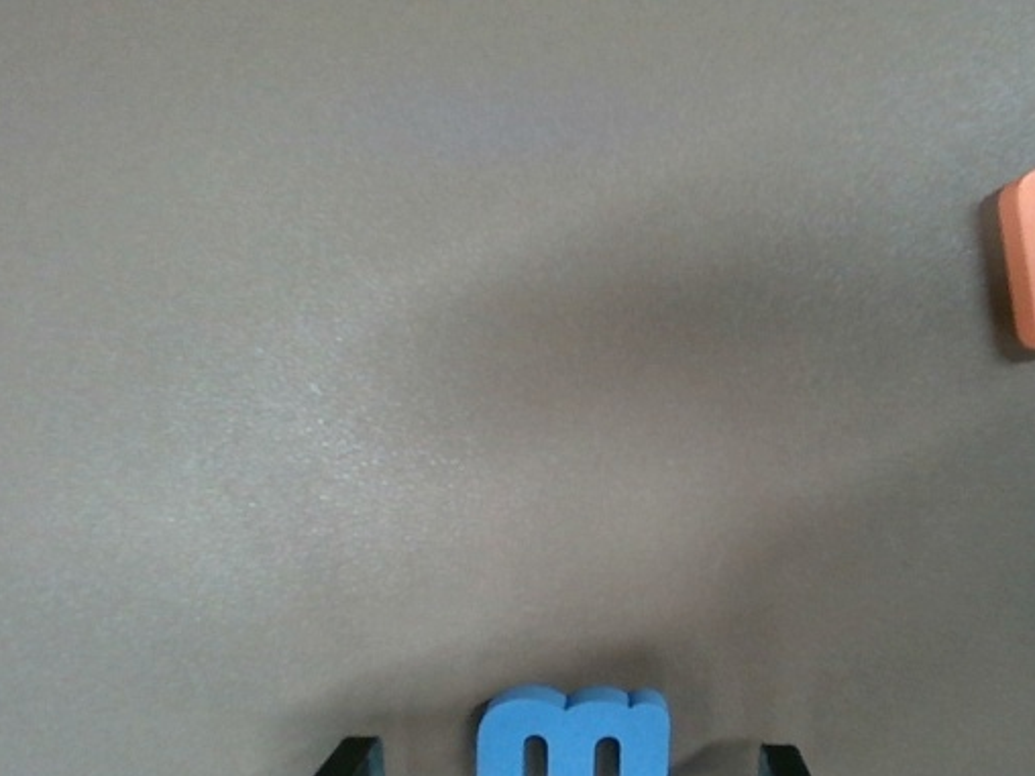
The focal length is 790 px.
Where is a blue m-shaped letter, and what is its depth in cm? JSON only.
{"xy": [573, 754], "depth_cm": 15.0}
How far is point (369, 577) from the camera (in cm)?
15.2
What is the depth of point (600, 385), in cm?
14.7
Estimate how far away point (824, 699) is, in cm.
15.7
